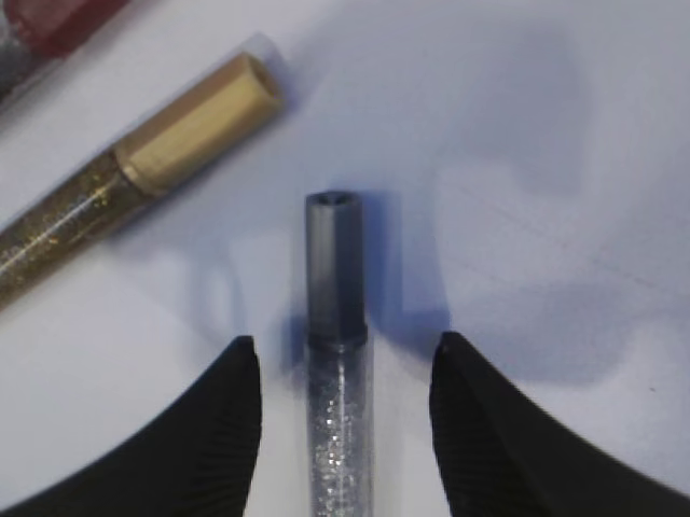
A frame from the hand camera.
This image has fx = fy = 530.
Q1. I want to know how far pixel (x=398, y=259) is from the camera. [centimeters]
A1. around 11.6cm

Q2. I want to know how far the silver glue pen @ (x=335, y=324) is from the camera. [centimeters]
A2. around 11.0cm

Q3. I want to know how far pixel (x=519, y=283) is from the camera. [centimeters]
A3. around 11.4cm

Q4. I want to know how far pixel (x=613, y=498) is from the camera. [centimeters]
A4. around 6.2cm

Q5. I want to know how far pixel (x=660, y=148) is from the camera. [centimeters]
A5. around 10.1cm

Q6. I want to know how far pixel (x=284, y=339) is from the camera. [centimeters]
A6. around 12.7cm

